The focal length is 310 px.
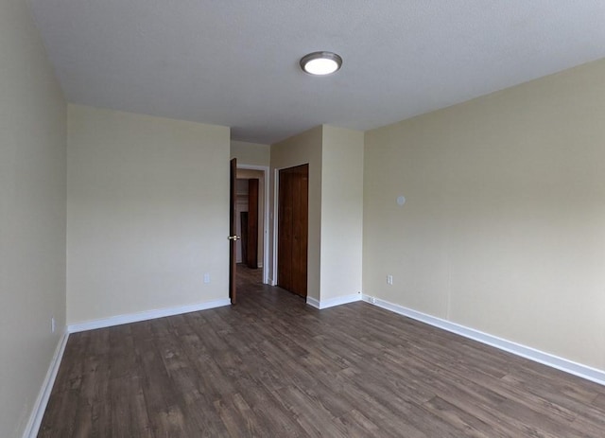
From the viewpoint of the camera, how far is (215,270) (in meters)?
4.25

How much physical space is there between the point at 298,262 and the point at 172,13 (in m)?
3.61

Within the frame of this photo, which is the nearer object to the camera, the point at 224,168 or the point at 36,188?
the point at 36,188

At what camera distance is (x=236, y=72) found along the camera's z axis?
258 cm

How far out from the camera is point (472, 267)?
10.7ft

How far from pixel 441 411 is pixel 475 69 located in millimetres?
2598

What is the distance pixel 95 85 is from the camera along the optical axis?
285cm

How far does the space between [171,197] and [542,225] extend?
13.0 feet

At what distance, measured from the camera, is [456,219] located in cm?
342

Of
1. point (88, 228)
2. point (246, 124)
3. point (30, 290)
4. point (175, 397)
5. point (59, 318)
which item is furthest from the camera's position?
point (246, 124)

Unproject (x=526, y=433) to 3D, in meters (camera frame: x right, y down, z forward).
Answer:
(1.36, 1.31, 1.89)

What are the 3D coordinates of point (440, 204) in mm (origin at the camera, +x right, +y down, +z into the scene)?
(1590, -164, 3580)

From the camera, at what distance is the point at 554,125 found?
2645 millimetres

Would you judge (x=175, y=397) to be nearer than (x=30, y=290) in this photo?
No

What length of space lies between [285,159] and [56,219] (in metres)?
3.09

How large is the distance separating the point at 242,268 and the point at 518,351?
17.4 feet

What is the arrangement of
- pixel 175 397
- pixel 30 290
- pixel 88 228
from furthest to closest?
1. pixel 88 228
2. pixel 175 397
3. pixel 30 290

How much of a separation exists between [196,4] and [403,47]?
1381 millimetres

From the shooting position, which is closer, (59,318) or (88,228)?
(59,318)

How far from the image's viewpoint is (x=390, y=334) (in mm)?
3381

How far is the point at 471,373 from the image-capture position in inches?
102

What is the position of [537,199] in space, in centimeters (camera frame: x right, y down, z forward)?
(209, -18, 276)

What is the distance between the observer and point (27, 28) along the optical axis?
1.79 metres
